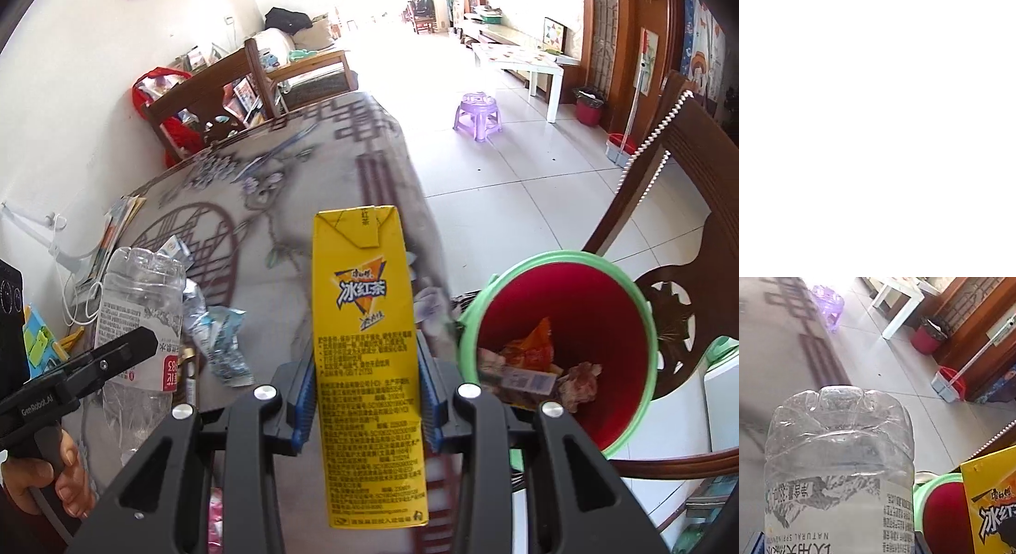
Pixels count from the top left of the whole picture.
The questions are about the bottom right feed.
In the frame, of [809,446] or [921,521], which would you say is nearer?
[809,446]

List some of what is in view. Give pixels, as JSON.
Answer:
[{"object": "clear crushed plastic bottle", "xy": [838, 507]}]

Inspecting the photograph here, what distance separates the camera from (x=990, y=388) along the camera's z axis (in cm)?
239.1

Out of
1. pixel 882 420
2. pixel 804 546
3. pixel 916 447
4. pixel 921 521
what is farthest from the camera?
pixel 916 447

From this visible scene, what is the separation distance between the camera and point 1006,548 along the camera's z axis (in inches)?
7.24

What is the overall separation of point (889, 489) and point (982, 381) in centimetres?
234.1

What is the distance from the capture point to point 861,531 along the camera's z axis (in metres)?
0.082

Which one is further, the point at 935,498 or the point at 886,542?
the point at 935,498

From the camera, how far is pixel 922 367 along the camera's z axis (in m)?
2.321

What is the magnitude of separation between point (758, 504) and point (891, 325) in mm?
2140

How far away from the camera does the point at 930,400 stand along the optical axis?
209.1cm

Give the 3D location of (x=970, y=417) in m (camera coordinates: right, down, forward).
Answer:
(0.693, 0.001, 2.277)

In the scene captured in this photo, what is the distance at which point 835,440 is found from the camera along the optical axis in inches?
3.66

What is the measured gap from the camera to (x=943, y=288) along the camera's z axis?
8.412ft

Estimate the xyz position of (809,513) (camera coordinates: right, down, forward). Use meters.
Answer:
(-0.019, 0.028, 0.084)

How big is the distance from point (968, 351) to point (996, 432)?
2.240ft

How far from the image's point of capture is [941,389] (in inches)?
85.96

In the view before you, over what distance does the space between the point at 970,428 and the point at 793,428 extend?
2196 mm
